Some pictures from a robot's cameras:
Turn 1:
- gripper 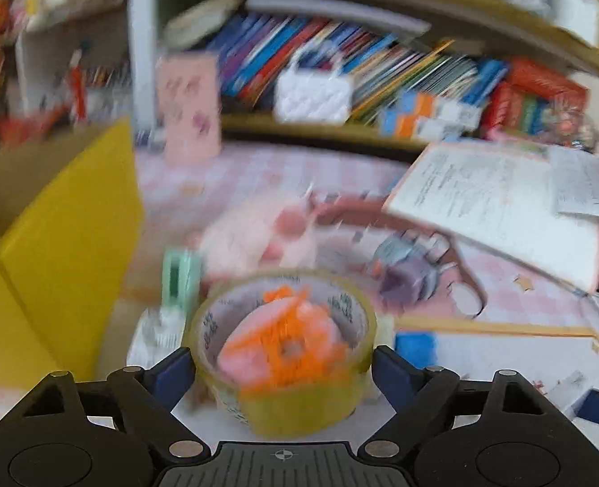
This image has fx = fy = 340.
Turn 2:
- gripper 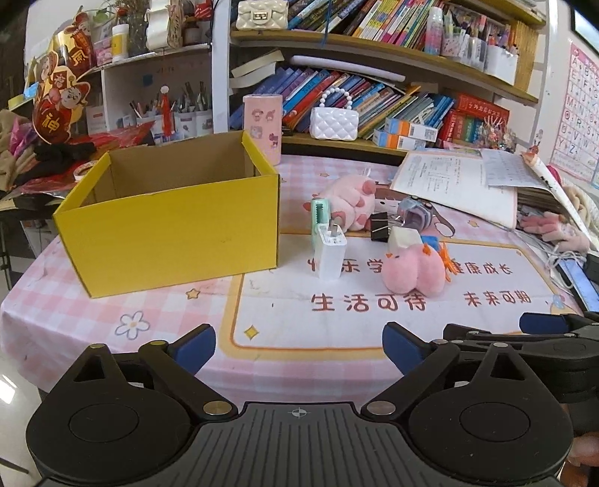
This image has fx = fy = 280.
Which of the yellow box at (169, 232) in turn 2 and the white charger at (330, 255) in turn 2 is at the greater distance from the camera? white charger
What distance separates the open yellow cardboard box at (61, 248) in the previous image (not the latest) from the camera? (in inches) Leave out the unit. 6.1
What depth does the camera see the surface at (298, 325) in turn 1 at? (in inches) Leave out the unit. 5.3
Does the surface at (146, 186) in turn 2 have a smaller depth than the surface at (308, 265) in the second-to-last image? no
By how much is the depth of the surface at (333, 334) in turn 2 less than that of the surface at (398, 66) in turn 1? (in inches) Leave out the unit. 9.9
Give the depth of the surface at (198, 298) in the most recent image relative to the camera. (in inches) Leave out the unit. 11.0
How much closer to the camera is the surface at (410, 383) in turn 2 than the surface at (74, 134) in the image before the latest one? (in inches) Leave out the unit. 7.8
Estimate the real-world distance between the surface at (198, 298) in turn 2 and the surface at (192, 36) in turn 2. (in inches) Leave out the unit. 28.4
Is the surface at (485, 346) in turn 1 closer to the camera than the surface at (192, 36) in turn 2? yes
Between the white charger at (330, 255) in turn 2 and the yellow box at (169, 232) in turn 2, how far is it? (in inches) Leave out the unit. 6.6
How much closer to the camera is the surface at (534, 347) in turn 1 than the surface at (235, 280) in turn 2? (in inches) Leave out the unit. 3.2
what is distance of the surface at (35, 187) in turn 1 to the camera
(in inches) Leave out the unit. 10.9
